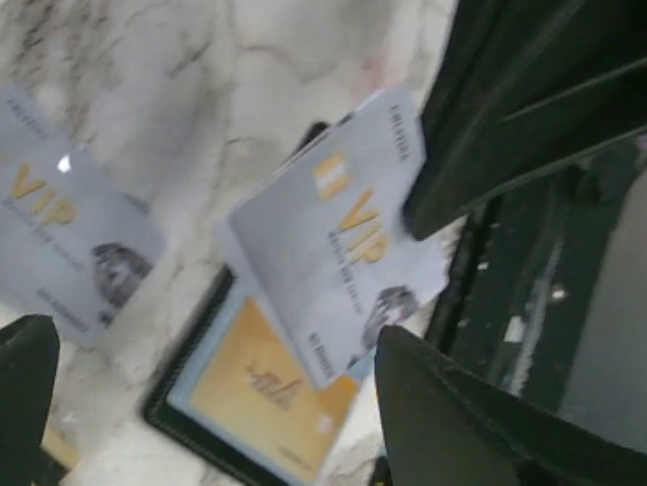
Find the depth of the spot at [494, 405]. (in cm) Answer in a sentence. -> From the look of it, the spot at [494, 405] is 10.0 cm from the camera.
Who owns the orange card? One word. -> Unknown
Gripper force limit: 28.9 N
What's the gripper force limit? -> 28.9 N
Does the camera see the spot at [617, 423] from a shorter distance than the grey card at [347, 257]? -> no
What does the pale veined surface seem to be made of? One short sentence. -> It seems to be made of marble or a marble-look material.
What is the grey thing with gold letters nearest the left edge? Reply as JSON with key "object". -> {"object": "VIP card"}
